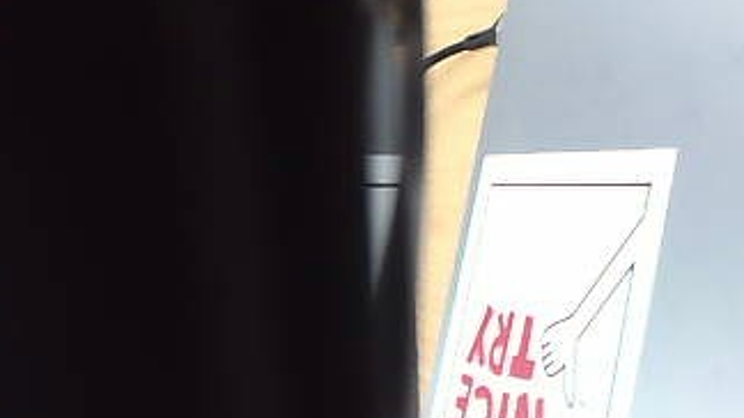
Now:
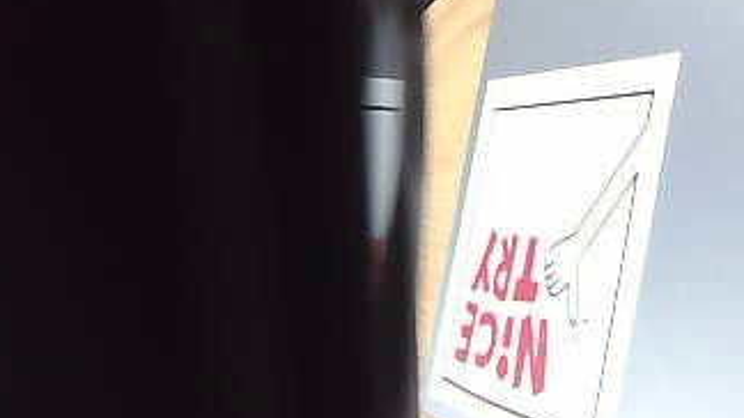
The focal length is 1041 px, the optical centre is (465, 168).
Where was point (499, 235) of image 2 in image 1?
[495, 310]
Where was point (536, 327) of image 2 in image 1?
[532, 405]
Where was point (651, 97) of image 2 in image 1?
[647, 189]
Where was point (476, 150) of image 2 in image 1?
[473, 223]
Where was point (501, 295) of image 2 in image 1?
[497, 370]
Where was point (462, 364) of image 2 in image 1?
out of view
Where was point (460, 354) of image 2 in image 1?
out of view
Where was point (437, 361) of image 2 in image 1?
out of view
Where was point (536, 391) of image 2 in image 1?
out of view
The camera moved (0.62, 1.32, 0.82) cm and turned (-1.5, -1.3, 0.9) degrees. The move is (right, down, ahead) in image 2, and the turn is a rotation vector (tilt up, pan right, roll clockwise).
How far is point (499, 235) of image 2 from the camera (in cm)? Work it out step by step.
In image 1: (495, 310)
Lens distortion: small
Without the rotation = (495, 310) rotated by (1.5, 1.3, -0.9) degrees = (521, 282)
Disparity in y = 282 − 235 = 47 px
Pixels from centre = 282 − 168 = 114 px
Depth = (focal length × move down − pixels from centre × move ahead) / disparity = (1041 × 1.32 − 114 × 0.82) / 47 = (1374.12 − 93.48) / 47 = 1280.64 / 47 = 27.2 cm
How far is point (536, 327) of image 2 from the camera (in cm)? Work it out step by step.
In image 1: (532, 405)
Lens distortion: small
Without the rotation = (532, 405) rotated by (1.5, 1.3, -0.9) degrees = (559, 376)
Disparity in y = 376 − 327 = 49 px
Pixels from centre = 376 − 168 = 208 px
Depth = (focal length × move down − pixels from centre × move ahead) / disparity = (1041 × 1.32 − 208 × 0.82) / 49 = (1374.12 − 170.56) / 49 = 1203.56 / 49 = 24.6 cm
